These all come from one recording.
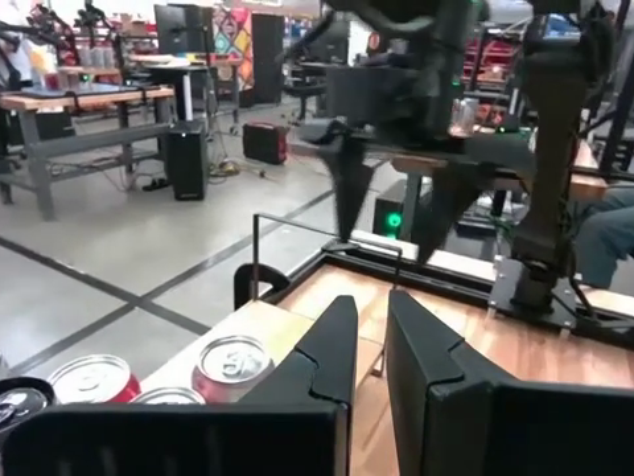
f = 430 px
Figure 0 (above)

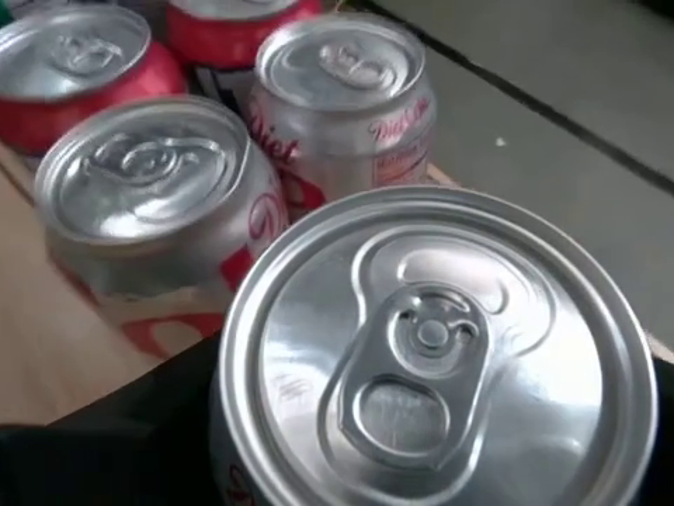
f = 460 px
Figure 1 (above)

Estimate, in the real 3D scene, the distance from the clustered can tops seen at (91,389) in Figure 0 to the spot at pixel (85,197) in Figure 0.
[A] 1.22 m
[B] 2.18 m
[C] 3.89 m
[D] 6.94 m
C
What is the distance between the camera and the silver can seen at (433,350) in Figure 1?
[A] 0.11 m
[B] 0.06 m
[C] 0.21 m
B
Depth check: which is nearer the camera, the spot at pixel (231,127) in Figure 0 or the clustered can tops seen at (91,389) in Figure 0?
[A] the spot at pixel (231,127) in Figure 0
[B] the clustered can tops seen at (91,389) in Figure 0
B
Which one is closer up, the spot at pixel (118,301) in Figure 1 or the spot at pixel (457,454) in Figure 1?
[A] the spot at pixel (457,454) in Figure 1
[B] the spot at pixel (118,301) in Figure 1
A
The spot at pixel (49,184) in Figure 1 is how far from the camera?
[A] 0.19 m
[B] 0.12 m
B
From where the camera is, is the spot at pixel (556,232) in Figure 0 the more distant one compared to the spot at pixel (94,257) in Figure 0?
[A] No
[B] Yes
A
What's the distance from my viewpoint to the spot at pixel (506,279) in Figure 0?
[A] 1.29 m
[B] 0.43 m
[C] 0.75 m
C
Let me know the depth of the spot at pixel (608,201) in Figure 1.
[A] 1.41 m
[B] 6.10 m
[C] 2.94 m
A
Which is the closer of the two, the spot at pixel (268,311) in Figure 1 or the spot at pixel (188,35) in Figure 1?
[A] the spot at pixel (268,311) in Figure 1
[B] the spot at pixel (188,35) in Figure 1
A
